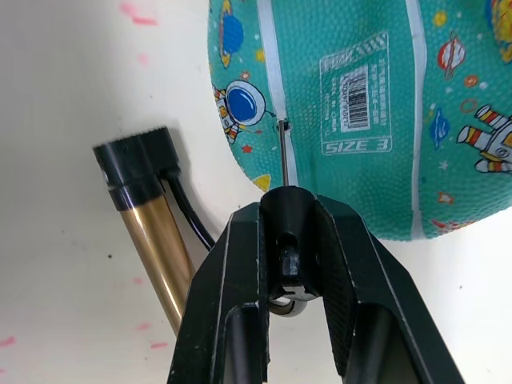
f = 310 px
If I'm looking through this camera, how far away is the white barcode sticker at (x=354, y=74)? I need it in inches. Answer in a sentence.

The white barcode sticker at (x=354, y=74) is at a depth of 5.2 inches.

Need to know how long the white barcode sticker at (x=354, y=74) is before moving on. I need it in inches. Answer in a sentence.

Physically, the white barcode sticker at (x=354, y=74) is about 1.8 inches in length.

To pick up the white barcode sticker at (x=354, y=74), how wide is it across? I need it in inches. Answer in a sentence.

The width across the white barcode sticker at (x=354, y=74) works out to 1.2 inches.

